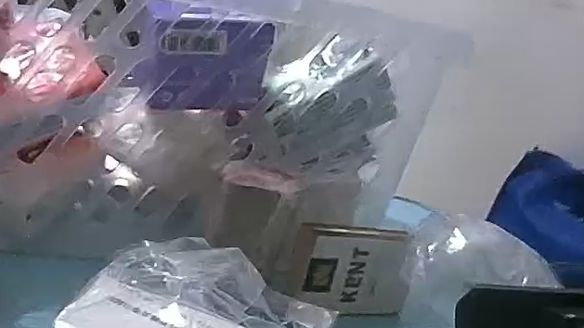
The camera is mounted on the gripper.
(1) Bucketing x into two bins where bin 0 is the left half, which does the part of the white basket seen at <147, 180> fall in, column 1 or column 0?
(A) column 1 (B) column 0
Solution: (B)
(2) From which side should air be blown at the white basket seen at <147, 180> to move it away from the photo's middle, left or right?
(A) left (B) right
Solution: (B)
